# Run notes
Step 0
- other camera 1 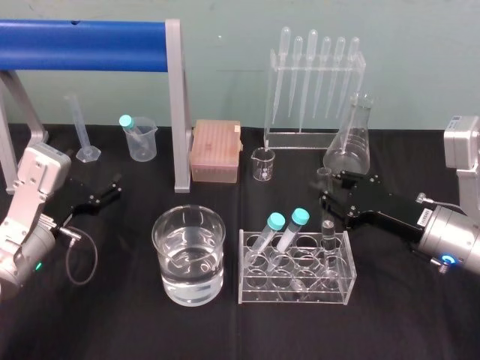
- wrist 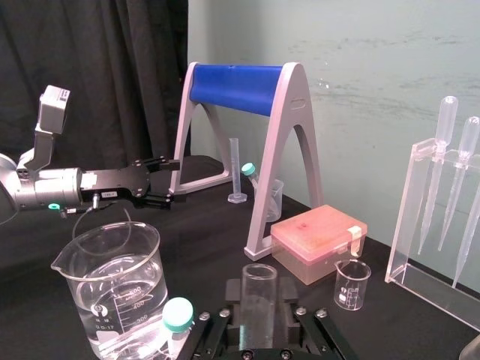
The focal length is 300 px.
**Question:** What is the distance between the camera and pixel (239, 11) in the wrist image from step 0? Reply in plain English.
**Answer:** Pixel (239, 11) in the wrist image from step 0 is at a depth of 101.3 cm.

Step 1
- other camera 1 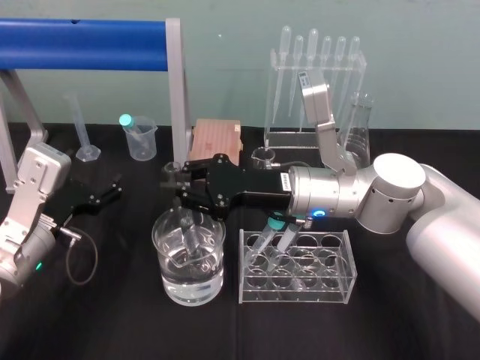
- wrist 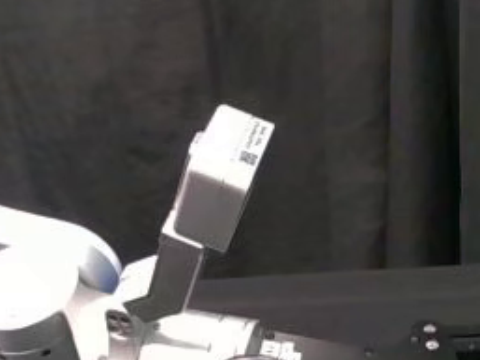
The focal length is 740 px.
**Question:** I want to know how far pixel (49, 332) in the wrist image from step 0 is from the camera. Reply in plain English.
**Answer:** Looking through the camera, pixel (49, 332) in the wrist image from step 0 is about 34.0 cm away.

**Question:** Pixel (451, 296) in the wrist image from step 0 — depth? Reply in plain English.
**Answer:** From the lens, pixel (451, 296) in the wrist image from step 0 is about 35.6 cm away.

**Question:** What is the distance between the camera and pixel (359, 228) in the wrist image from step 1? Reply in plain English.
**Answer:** As far as I can tell, pixel (359, 228) in the wrist image from step 1 is 116.3 cm from the camera.

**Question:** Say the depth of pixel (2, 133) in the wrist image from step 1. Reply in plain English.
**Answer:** Pixel (2, 133) in the wrist image from step 1 appears at a camera distance of 125.3 cm.

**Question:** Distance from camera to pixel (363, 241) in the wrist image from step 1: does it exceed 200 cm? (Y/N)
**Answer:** N

